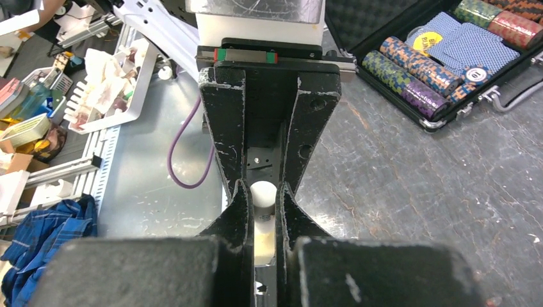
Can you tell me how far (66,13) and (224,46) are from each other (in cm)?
142.1

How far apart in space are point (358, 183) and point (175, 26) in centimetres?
38.4

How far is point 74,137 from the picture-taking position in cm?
229.2

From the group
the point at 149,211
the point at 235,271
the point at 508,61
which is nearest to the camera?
the point at 235,271

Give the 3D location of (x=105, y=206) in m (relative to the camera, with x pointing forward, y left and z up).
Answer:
(0.666, 0.399, -0.126)

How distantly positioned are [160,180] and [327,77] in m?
0.588

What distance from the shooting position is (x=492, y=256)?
14.33 inches

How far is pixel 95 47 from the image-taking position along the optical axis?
3.792 ft

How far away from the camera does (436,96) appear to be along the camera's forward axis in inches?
17.29

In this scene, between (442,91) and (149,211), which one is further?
(149,211)

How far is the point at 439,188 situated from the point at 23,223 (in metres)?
0.830

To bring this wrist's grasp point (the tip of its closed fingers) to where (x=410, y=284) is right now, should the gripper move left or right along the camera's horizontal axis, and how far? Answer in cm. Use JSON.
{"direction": "right", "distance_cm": 1.7}

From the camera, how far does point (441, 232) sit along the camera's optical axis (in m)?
0.396

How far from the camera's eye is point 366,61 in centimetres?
52.6

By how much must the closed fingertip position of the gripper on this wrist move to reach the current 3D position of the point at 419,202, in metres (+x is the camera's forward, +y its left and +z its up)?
(0.274, -0.232, -0.057)

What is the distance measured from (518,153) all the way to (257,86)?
0.457m

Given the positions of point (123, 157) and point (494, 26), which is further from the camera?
point (123, 157)

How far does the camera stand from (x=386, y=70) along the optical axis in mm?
495

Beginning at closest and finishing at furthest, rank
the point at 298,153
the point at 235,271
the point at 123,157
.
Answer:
1. the point at 235,271
2. the point at 298,153
3. the point at 123,157

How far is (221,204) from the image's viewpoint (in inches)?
21.72

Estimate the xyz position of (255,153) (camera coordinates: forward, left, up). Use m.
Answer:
(0.205, 0.011, 0.000)

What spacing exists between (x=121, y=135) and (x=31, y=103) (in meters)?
2.343

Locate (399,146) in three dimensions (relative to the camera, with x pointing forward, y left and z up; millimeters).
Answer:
(472, -222, 13)

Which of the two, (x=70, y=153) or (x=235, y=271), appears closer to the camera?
(x=235, y=271)

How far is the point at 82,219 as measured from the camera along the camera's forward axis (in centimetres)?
63.4

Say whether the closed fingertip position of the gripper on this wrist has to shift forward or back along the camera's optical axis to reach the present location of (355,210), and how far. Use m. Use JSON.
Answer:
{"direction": "forward", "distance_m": 0.305}

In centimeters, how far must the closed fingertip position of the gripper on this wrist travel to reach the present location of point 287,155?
2.1
